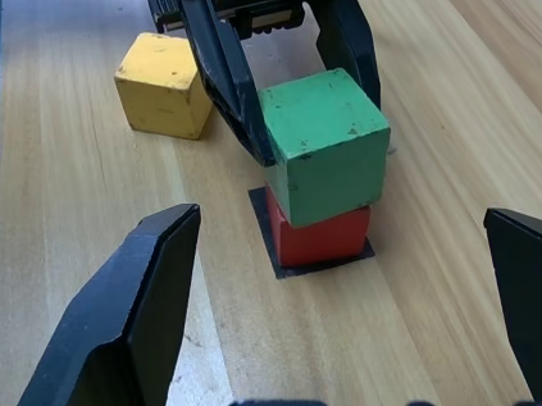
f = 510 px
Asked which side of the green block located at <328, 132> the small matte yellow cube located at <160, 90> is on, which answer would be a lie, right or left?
Right
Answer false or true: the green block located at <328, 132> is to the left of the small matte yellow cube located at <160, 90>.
False
